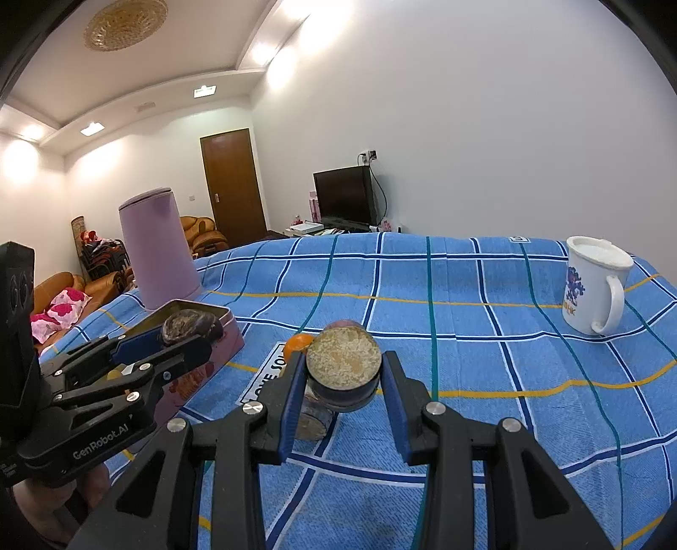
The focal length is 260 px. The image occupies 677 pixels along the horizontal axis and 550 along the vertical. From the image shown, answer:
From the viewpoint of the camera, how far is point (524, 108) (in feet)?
2.415

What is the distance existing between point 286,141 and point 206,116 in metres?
1.984

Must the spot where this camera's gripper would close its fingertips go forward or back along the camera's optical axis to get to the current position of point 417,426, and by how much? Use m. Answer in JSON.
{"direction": "back", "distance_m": 0.058}

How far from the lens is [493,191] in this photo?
1088 mm

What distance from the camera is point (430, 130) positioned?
1.246 m

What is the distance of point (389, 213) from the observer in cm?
180.7

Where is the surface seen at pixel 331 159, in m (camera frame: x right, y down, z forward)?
(-0.097, -1.214, 2.167)

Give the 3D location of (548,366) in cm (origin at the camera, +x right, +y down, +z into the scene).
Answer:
(19.1, 6.9, 17.7)

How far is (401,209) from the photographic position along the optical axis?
1.703 metres

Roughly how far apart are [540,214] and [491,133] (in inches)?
18.10

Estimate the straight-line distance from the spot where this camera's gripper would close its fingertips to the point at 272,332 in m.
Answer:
0.203

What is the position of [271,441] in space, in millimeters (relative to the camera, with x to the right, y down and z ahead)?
(-21, 45, 67)

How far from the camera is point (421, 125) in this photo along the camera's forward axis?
1.272 metres

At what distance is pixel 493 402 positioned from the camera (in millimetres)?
167

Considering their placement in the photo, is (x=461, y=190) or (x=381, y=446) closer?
(x=381, y=446)

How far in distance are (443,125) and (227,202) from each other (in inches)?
148.00

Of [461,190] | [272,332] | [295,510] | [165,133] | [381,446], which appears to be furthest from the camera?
[165,133]

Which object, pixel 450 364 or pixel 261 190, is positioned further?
pixel 261 190

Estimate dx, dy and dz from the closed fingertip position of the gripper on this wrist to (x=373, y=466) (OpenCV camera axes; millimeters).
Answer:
(20, 80, 15)

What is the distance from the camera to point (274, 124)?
2905 millimetres

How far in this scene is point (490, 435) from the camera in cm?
6.3

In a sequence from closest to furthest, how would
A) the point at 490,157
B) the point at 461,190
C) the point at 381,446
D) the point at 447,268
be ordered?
the point at 381,446 → the point at 447,268 → the point at 490,157 → the point at 461,190

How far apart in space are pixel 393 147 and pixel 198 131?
11.931 feet

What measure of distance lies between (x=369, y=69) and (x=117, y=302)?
199.7cm

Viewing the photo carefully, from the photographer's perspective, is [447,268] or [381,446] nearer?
[381,446]

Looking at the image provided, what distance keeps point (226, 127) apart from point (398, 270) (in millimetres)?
4618

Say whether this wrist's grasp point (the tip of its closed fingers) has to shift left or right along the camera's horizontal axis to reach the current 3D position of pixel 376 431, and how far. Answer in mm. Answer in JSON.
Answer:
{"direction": "right", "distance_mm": 25}
